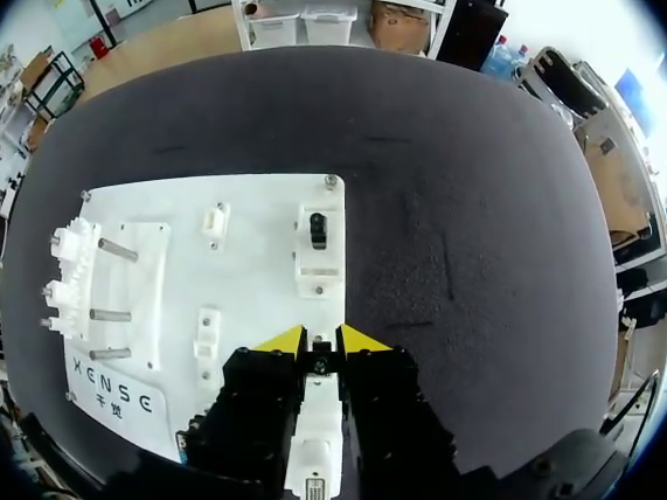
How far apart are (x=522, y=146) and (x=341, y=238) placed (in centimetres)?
27.3

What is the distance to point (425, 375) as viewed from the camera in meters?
0.158

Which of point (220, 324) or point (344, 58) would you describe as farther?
point (344, 58)

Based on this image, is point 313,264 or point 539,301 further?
point 539,301

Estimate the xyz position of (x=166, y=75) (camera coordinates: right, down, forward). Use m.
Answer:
(-0.246, -0.253, 0.230)

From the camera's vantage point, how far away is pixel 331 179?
0.180 metres

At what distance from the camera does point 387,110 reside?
0.218 m

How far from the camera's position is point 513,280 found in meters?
0.179

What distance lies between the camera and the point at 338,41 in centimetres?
95.9

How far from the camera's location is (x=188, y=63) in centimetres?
23.6

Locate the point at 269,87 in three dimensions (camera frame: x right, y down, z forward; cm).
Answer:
(-7.0, -17.7, 22.1)

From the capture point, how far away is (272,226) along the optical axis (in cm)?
17.3

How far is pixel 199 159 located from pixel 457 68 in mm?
364

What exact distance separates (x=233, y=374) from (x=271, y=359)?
0.048 feet

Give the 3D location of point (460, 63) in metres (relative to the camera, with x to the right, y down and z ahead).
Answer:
(0.768, -1.101, 1.013)

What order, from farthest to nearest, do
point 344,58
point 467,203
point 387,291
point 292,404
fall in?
point 344,58, point 467,203, point 387,291, point 292,404

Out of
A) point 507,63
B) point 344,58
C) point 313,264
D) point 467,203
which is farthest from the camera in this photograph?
point 507,63

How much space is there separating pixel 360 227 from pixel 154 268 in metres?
0.164

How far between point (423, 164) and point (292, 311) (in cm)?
16.6

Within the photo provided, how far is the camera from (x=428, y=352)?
163mm

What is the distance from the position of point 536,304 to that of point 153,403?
0.349 metres

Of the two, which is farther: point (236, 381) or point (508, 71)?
point (508, 71)

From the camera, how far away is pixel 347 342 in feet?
0.303
